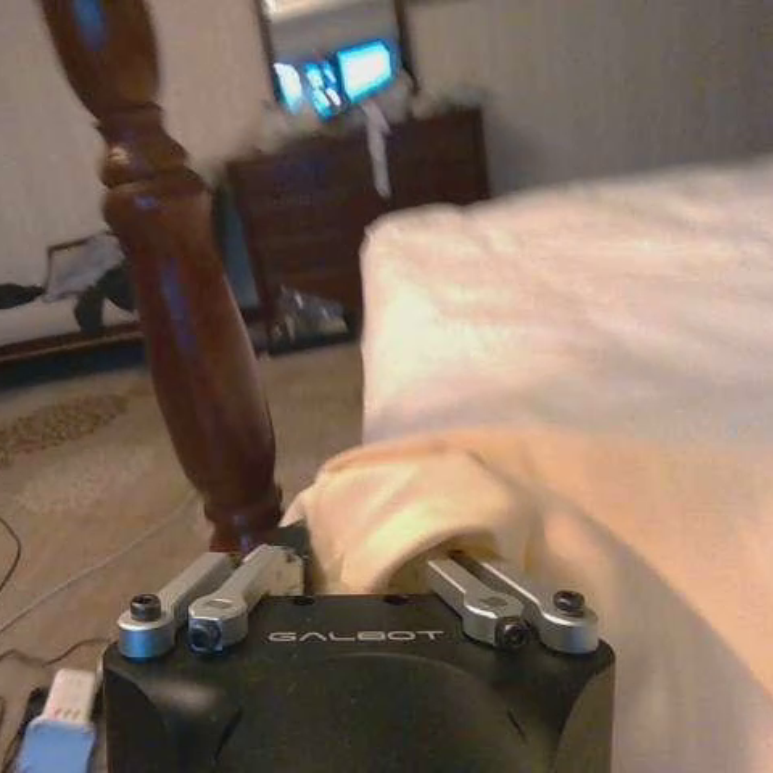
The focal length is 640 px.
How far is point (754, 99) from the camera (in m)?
3.082
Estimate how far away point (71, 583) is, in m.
1.516
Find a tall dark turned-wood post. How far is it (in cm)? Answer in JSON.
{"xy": [158, 200], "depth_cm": 50.6}
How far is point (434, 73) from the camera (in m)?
3.144
